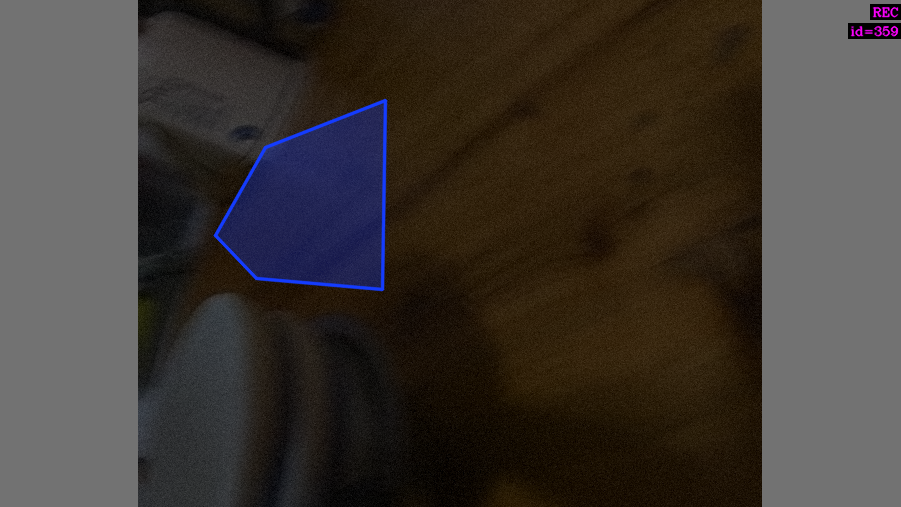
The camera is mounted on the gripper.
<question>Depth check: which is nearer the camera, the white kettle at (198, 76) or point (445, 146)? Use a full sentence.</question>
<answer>Of the white kettle at (198, 76) and point (445, 146), the lower depth value goes to point (445, 146).</answer>
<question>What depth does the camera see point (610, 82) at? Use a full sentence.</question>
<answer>The camera sees point (610, 82) at a depth of 18 cm.</answer>
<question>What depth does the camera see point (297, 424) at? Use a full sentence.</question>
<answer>The camera sees point (297, 424) at a depth of 12 cm.</answer>
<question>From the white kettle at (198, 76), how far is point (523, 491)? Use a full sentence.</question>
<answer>distance from the white kettle at (198, 76) to point (523, 491) is roughly 49 cm</answer>
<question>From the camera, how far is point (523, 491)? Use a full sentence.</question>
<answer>Point (523, 491) is at a depth of 14 cm.</answer>
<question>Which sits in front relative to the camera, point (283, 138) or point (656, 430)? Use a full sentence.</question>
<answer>Comparing point (283, 138) and point (656, 430), the smaller distance from the camera belongs to point (656, 430).</answer>
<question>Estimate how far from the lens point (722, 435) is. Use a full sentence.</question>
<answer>From where the picture was taken, point (722, 435) is about 10 cm away.</answer>
